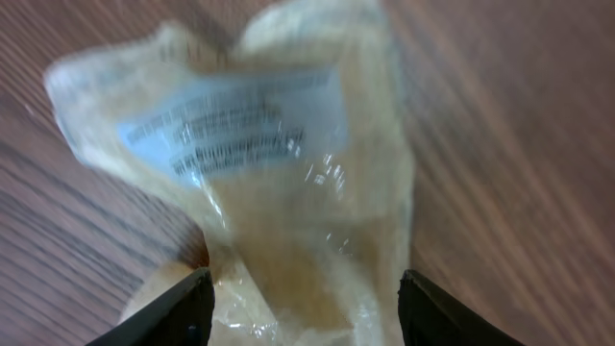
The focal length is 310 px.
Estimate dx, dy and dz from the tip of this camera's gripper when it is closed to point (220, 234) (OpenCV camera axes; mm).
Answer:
(-41, -5, 57)

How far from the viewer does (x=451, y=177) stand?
151mm

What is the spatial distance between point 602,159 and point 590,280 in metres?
0.065

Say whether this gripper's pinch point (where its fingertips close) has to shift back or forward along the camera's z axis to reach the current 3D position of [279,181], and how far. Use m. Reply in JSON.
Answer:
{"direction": "forward", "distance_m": 0.050}

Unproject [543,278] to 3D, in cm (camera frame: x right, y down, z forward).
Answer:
(12.6, 5.6, 16.3)

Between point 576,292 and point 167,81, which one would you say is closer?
point 167,81

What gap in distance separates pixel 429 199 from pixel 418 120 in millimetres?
39

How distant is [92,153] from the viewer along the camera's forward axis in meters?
0.145

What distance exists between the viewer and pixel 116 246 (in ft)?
0.513

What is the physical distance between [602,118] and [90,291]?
0.879 ft

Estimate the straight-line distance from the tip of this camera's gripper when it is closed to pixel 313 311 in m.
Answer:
0.077

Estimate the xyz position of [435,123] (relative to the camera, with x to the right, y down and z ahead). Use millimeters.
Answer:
(61, -23, 145)

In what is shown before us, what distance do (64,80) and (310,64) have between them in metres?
0.110

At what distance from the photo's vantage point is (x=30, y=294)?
0.530ft

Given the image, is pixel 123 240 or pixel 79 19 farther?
pixel 123 240

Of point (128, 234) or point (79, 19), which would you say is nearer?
point (79, 19)

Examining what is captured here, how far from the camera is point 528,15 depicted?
136mm

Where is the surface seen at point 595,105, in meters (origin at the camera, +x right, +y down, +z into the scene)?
(0.135, -0.031, 0.144)

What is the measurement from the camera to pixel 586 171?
5.93 inches

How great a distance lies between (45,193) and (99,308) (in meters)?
0.065

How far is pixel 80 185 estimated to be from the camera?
0.150m

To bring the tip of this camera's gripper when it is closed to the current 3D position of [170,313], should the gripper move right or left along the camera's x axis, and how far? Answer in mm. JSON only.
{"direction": "left", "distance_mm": 29}

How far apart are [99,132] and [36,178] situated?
0.141 feet

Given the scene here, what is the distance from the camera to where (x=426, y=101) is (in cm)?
14.3

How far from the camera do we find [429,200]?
15.3 centimetres
